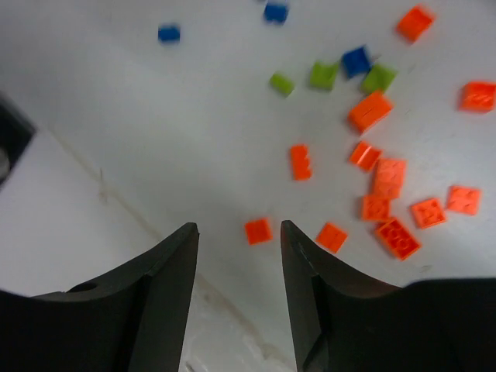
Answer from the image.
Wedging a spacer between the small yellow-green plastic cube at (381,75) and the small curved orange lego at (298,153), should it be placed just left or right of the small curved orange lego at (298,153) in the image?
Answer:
Right
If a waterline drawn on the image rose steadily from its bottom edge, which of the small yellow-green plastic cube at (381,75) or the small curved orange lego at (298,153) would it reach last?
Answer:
The small yellow-green plastic cube
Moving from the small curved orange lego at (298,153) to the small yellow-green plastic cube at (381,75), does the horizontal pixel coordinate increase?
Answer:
Yes
